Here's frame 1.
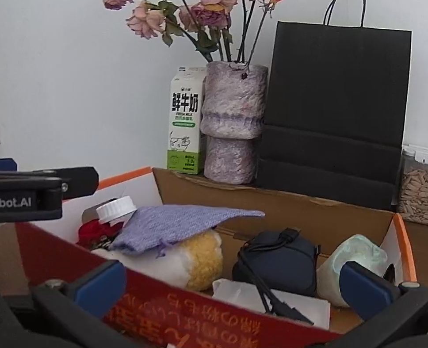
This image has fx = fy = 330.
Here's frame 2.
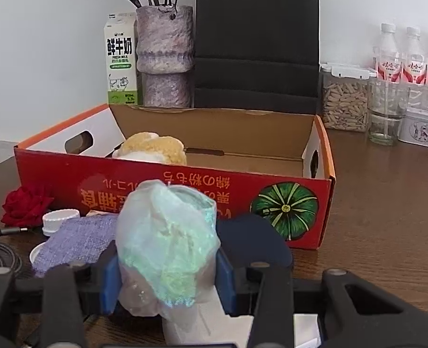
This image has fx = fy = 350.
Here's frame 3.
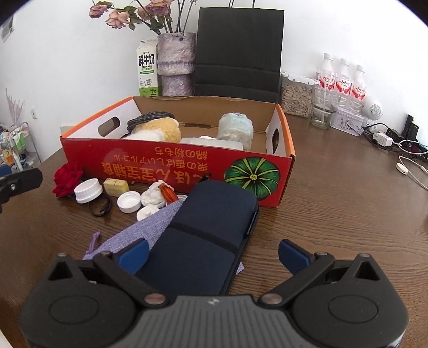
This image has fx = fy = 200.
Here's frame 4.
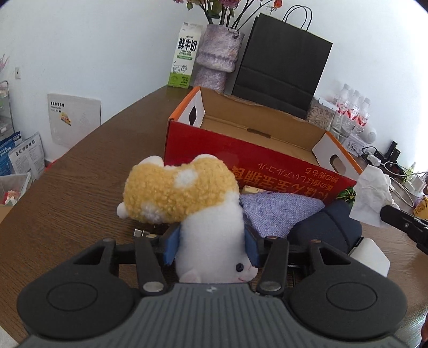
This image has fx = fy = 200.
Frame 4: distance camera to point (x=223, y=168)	0.161 m.
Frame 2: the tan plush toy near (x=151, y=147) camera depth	0.386 m.
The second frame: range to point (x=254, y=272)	0.098 m.
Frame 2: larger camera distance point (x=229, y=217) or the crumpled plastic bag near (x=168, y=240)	Point (x=229, y=217).
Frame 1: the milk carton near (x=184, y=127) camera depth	0.700 m.
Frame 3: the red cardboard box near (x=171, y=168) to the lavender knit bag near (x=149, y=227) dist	0.075 m.
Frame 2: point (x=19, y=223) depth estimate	0.306 m.
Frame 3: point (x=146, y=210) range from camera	0.207 m.
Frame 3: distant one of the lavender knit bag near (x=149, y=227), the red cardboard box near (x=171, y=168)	The red cardboard box.
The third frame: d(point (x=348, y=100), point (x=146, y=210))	0.670 m.
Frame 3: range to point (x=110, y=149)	0.220 m.
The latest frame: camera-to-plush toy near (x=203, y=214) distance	0.138 m.
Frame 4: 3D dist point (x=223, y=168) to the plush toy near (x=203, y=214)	0.043 m.
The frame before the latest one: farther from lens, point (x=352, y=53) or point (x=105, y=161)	Point (x=352, y=53).
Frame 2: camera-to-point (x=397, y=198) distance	0.407 m.
